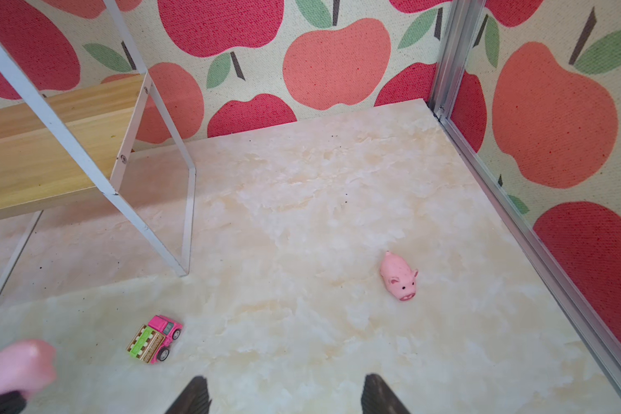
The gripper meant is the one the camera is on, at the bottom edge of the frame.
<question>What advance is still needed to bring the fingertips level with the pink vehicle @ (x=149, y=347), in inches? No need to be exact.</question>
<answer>Roughly 6 inches.</answer>
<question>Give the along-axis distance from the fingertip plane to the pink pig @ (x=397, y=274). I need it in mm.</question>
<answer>About 181 millimeters, forward only.</answer>
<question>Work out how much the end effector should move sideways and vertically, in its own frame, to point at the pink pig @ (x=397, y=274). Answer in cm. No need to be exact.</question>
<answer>The sideways and vertical offset from the gripper's axis to the pink pig @ (x=397, y=274) is 12 centimeters right and 8 centimeters down.</answer>
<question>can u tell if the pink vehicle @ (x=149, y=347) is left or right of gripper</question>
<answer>I'd say left.</answer>
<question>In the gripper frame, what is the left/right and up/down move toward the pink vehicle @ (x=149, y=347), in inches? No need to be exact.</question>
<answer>The gripper should go 5 inches left and 6 inches down.</answer>
